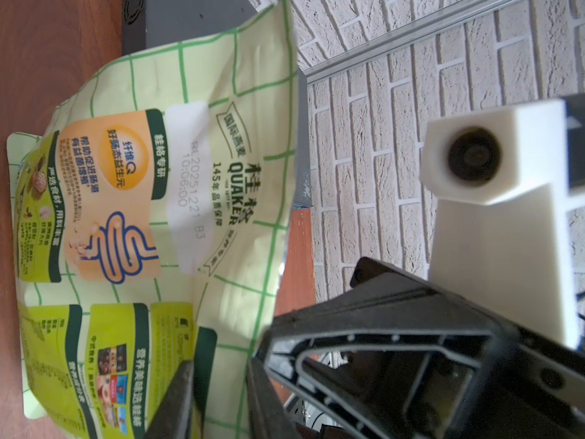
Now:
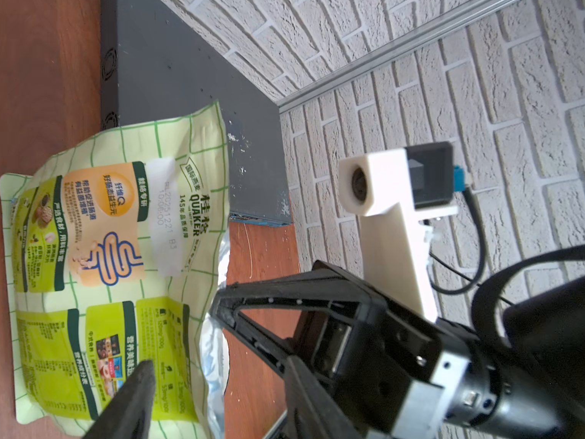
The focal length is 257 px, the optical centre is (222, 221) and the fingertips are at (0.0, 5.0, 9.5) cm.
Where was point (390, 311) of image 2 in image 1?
[526, 345]
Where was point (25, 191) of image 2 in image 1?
[31, 154]
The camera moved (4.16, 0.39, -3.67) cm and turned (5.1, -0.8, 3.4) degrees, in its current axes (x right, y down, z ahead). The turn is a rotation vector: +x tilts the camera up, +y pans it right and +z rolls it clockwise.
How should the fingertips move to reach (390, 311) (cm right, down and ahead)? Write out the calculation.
In image 1: (526, 345)
Lens distortion: small
Without the rotation = (526, 345) rotated by (-5.1, 0.8, -3.4) degrees = (557, 357)
Parallax in x = 557 - 390 = 167 px
Pixels from centre = 557 - 222 = 335 px
Depth = (focal length * move right - pixels from centre * move ahead) / parallax = (257 * 4.16 - 335 * (-3.67)) / 167 = (1069.12 - (-1229.45)) / 167 = 2298.57 / 167 = 13.8 cm
Right of the camera ~ 9.0 cm
Down from the camera ~ 4.5 cm
From the fingertips = (right, down, depth) - fingertips = (9.0, 4.5, 13.8) - (0.0, 5.0, 9.5) = (9.0, -0.5, 4.3) cm
Between the fingers? no
